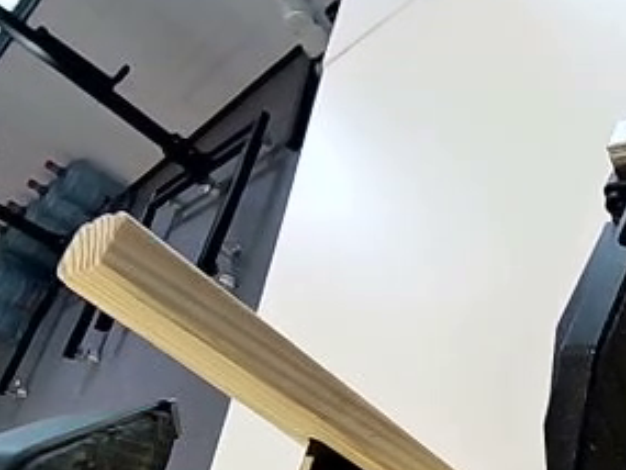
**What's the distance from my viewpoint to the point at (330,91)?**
I'd say 78.5 centimetres.

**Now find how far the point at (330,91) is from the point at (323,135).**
6.8 centimetres or so.

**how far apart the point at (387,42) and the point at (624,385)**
Looks like 64.5 centimetres.

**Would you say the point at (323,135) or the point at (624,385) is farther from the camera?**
I think the point at (323,135).

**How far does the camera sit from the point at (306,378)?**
It's 18.5 centimetres away.

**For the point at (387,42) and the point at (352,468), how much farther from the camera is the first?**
Estimated 53.5 centimetres.

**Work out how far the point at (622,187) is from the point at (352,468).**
Somewhere around 11.2 centimetres.

